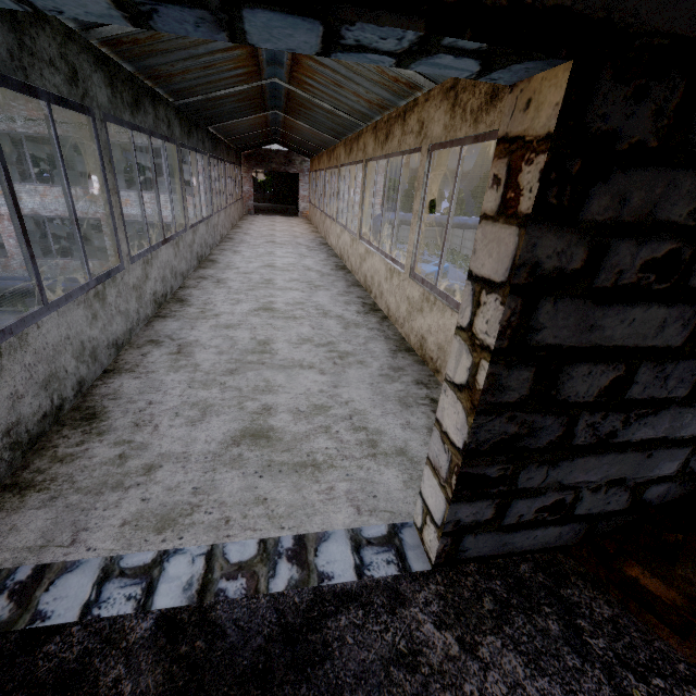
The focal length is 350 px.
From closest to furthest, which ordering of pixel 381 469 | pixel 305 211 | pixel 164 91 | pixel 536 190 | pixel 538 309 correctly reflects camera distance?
pixel 536 190 < pixel 538 309 < pixel 381 469 < pixel 164 91 < pixel 305 211

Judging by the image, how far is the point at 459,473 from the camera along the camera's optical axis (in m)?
1.60

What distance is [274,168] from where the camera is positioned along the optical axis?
1797 cm

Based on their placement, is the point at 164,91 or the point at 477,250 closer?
the point at 477,250

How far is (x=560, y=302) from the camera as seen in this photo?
1.29 metres

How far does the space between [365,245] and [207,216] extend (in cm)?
453

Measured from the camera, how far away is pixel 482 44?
35.6 inches

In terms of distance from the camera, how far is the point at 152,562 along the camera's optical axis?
1.81 meters

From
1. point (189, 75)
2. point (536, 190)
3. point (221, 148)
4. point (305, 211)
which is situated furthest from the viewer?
point (305, 211)

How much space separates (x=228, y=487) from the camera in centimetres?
229

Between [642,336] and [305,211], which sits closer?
[642,336]

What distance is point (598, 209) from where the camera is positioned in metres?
1.16

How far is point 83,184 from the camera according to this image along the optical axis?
25.2 m

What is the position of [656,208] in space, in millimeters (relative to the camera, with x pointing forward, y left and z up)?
(1196, -1060, 480)

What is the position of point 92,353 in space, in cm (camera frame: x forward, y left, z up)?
(328, 241, -6)

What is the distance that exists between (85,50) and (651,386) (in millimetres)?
5067

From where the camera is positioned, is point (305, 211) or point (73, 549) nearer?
point (73, 549)

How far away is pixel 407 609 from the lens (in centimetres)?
170

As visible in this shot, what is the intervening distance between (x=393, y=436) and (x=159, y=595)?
182cm

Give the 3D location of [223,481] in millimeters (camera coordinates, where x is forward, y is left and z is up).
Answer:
(2334, 835, -893)

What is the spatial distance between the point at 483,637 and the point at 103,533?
80.3 inches

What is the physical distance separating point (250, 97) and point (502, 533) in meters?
8.43

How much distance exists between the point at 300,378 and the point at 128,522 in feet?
6.26
